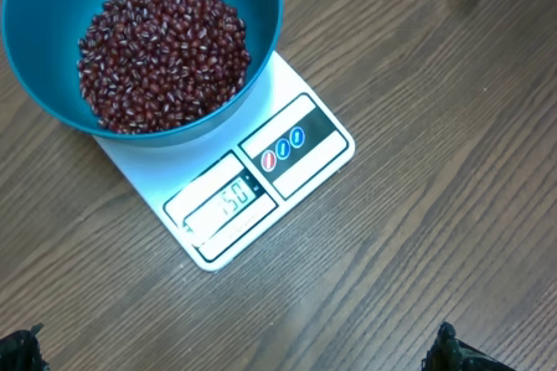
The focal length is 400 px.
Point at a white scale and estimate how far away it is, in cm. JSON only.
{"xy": [220, 184], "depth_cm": 29.9}
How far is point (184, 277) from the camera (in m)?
0.304
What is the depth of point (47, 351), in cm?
29.5
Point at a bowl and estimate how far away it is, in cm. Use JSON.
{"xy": [46, 13], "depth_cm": 26.6}
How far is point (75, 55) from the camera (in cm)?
28.8
